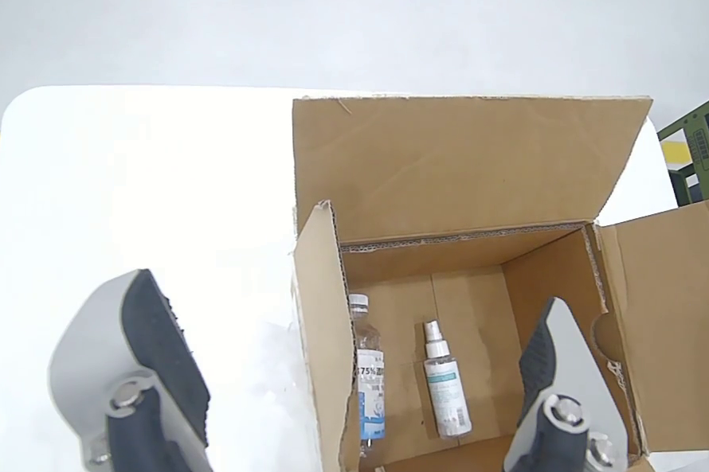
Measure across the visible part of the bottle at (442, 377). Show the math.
Physical size: about 13.7 cm
Opposite edges: (430, 321), (456, 436)
Size in the image = sqrt((456 - 430)^2 + (436 - 321)^2) = 118 px
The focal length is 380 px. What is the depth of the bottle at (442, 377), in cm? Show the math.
Depth = focal length * physical size / size in the image = 380 * 13.7 / 118 = 44.1 cm
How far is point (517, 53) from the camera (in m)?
1.46
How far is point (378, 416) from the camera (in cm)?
40.4
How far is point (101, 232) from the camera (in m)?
0.44
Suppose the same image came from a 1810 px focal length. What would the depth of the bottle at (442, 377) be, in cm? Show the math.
Depth = focal length * physical size / size in the image = 1810 * 13.7 / 118 = 210.1 cm
